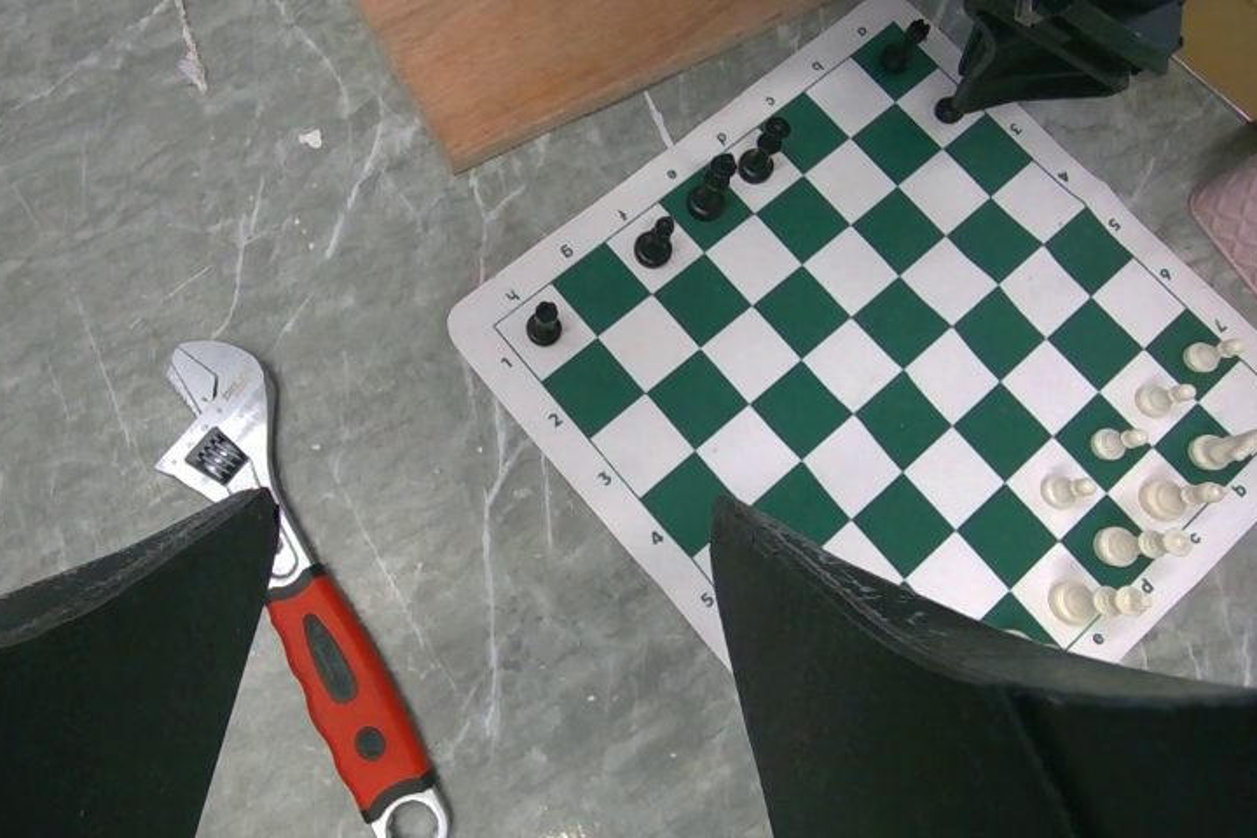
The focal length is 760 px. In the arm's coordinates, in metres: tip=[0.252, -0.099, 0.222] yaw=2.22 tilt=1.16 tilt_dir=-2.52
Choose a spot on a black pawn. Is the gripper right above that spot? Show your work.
Black pawn: pixel (655, 243)
Where the gripper would land: (485, 582)
Offset right in the image ≈ 0.080 m
Offset up in the image ≈ 0.165 m
Image right, in the arm's axes = (cos(yaw), sin(yaw)) = (cos(2.22), sin(2.22)) = (-0.605, 0.797)
Image up, in the arm's axes = (-sin(yaw), cos(yaw)) = (-0.797, -0.605)
Move = offset right × image right + offset up × image up = 0.080 × (-0.605, 0.797) + 0.165 × (-0.797, -0.605) = (-0.180, -0.036) m
Goal = tip + move = (0.252, -0.099) + (-0.180, -0.036) = (0.072, -0.135) m
Length of the move = √((-0.180)² + (-0.036)²) = 0.184 m
Lined up (within 0.02 m)? 0.184 ≥ 0.02, so no
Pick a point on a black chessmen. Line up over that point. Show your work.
Black chessmen: pixel (756, 161)
Where the gripper would land: (485, 582)
Offset right in the image ≈ 0.136 m
Offset up in the image ≈ 0.216 m
Image right, in the arm's axes = (cos(yaw), sin(yaw)) = (cos(2.22), sin(2.22)) = (-0.605, 0.797)
Image up, in the arm's axes = (-sin(yaw), cos(yaw)) = (-0.797, -0.605)
Move = offset right × image right + offset up × image up = 0.136 × (-0.605, 0.797) + 0.216 × (-0.797, -0.605) = (-0.254, -0.022) m
Goal = tip + move = (0.252, -0.099) + (-0.254, -0.022) = (-0.002, -0.121) m
Length of the move = √((-0.254)² + (-0.022)²) = 0.255 m
Lined up already (within 0.02 m)? 0.255 ≥ 0.02, so no
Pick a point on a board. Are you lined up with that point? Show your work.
Board: pixel (870, 358)
Where the gripper would land: (485, 582)
Offset right in the image ≈ 0.193 m
Offset up in the image ≈ 0.114 m
Image right, in the arm's axes = (cos(yaw), sin(yaw)) = (cos(2.22), sin(2.22)) = (-0.605, 0.797)
Image up, in the arm's axes = (-sin(yaw), cos(yaw)) = (-0.797, -0.605)
Move = offset right × image right + offset up × image up = 0.193 × (-0.605, 0.797) + 0.114 × (-0.797, -0.605) = (-0.208, 0.085) m
Goal = tip + move = (0.252, -0.099) + (-0.208, 0.085) = (0.044, -0.014) m
Length of the move = √((-0.208)² + 0.085²) = 0.225 m
Lined up (within 0.02 m)? 0.225 ≥ 0.02, so no
